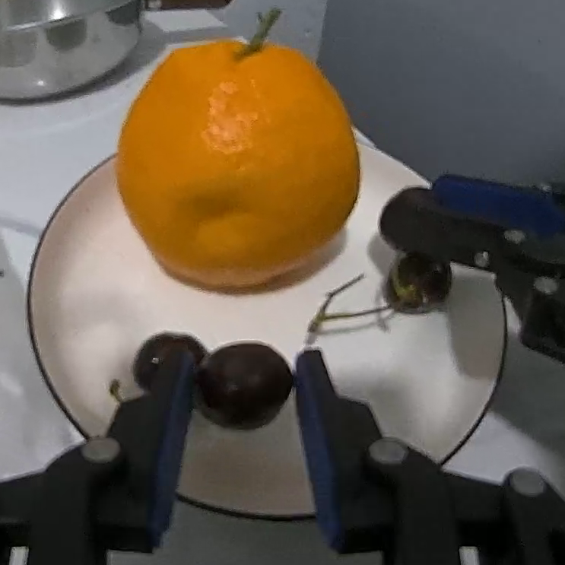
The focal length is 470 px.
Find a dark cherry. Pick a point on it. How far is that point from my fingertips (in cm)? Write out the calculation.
Where the fingertips would meet: at (239, 369), depth ≈ 13.1 cm
Dark cherry: at (245, 382), depth ≈ 11.4 cm
Forward = object depth - fingertip depth = 11.4 - 13.1 = -1.7 cm
Right of the fingertips ≈ 0.1 cm
Down from the fingertips ≈ -0.1 cm
Total distance = √(forward² + right² + down²) = √((-1.7)² + 0.1² + (-0.1)²) = 1.7 cm
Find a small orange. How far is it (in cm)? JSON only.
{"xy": [236, 159], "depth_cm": 13.9}
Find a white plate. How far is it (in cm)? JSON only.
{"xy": [97, 289], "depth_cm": 18.3}
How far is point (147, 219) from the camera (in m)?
0.159
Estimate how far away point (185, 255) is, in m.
0.162
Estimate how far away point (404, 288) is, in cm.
17.8
